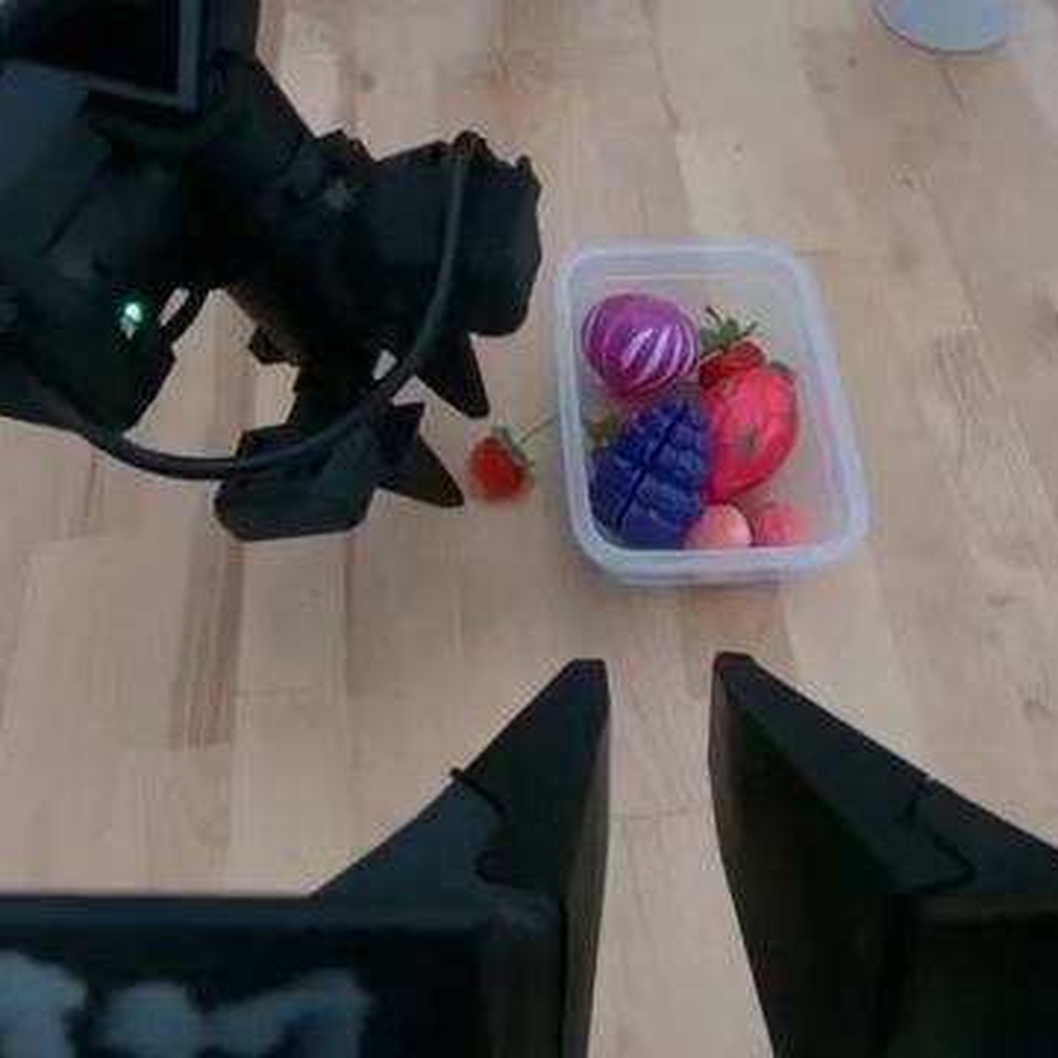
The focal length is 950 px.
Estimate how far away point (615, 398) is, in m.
0.456
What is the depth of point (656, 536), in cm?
38.9
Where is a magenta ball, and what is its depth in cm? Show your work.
Pixel: (639, 333)
Edges: (583, 345), (697, 345)
Size in pixels = 697 - 583 = 114 px
Actual size ≈ 5.3 cm
Depth = focal length × actual size / size in pixels = 950 × 5.3 / 114 = 44.2 cm
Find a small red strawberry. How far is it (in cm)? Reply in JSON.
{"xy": [730, 354], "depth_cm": 44.7}
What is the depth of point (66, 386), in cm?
24.7
